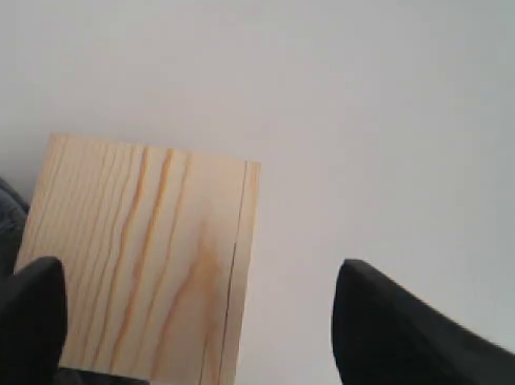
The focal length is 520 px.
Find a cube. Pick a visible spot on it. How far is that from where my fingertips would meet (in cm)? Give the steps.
Where the fingertips would meet: pixel (199, 323), depth ≈ 12.0 cm
Cube: pixel (142, 260), depth ≈ 16.5 cm
Forward = object depth - fingertip depth = 16.5 - 12.0 = 4.5 cm
Right of the fingertips ≈ -1.7 cm
Down from the fingertips ≈ -0.8 cm
Distance = sqrt(forward^2 + right^2 + down^2) = sqrt(4.5^2 + (-1.7)^2 + (-0.8)^2) = 4.9 cm
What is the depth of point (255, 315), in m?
0.243
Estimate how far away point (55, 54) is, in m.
0.292
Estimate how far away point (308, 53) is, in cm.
27.8
